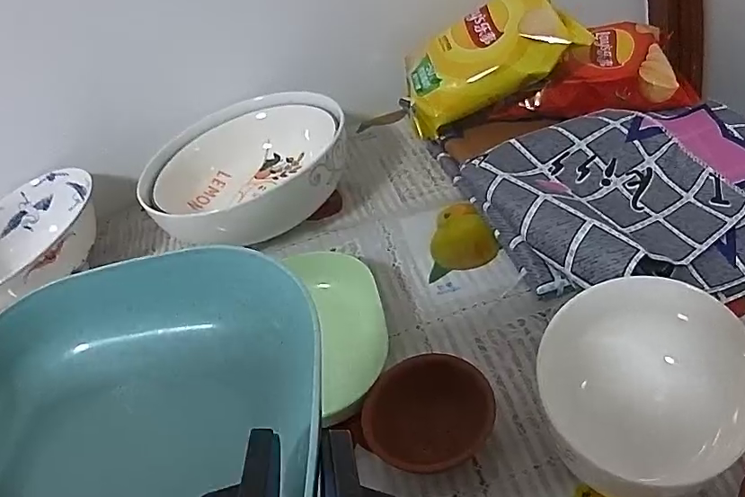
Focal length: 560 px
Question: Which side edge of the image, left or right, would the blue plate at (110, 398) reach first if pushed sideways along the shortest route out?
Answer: left

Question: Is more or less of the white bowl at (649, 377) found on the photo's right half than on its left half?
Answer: more

